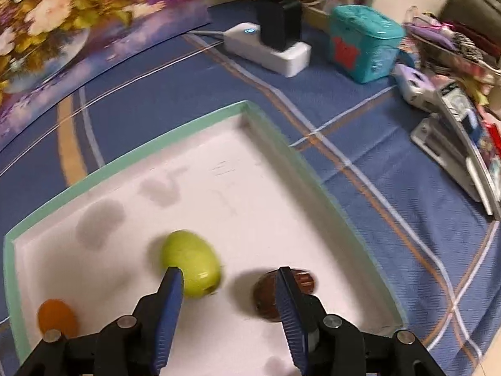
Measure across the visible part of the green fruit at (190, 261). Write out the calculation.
True span ≈ 4.7 cm
Edges: (169, 234), (213, 290)
Span in pixels = √((213 - 169)² + (290 - 234)²) = 71 px
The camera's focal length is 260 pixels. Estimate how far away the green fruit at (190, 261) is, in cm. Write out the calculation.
Depth = focal length · true span / span in pixels = 260 · 4.7 / 71 = 17.2 cm
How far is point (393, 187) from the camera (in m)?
0.195
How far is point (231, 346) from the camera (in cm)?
16.0
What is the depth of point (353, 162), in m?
0.211
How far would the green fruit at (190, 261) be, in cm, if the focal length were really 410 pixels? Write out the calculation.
Depth = focal length · true span / span in pixels = 410 · 4.7 / 71 = 27.1 cm
